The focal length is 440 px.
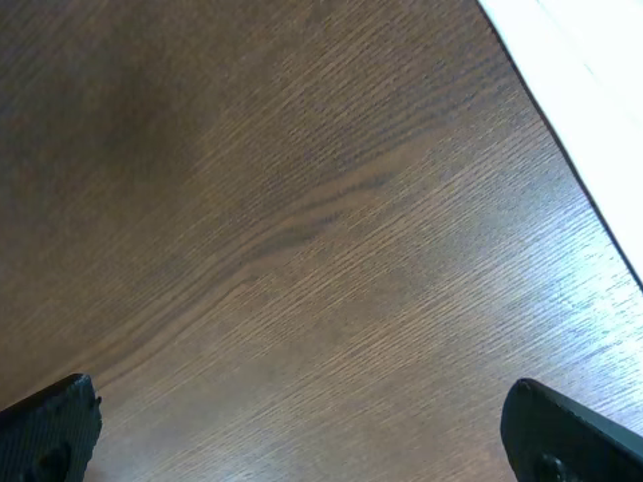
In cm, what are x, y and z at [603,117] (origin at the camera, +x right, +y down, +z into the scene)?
(14.3, -6.3, 22.5)

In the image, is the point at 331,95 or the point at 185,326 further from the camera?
the point at 185,326

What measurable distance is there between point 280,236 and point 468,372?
13.9cm

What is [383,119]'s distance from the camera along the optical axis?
9.24 inches

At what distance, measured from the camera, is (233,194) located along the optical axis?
25.1cm

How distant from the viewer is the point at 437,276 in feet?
0.83

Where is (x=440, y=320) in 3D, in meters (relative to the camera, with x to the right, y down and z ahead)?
(0.069, 0.047, 0.258)

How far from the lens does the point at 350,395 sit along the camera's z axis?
0.900 ft

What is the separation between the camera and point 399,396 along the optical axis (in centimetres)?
27.2

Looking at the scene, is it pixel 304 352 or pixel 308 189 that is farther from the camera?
pixel 304 352

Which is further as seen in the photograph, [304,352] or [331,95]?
[304,352]

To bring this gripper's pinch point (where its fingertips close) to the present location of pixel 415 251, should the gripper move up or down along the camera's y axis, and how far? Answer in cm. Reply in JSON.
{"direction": "up", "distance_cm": 2.9}

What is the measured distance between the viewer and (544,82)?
224mm

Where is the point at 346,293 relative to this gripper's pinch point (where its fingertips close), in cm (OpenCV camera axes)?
(1.9, -0.3, 16.4)

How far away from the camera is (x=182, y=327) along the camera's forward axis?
0.897 feet

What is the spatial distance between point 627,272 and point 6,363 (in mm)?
397

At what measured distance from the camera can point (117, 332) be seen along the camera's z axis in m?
0.28

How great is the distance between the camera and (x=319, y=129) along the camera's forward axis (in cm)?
23.8

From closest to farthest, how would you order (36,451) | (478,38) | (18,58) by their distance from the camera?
1. (36,451)
2. (478,38)
3. (18,58)

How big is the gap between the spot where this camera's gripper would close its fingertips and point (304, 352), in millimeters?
179

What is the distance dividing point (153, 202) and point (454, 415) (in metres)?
0.23

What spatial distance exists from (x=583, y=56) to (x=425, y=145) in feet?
0.28

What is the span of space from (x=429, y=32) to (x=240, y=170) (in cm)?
12.3

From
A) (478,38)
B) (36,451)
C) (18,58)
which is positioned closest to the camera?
(36,451)

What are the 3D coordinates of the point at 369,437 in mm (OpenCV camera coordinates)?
(30, 126, 280)

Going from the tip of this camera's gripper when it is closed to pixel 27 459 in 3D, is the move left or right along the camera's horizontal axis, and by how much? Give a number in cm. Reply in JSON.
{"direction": "left", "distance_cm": 4.4}

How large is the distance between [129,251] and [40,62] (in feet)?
0.40
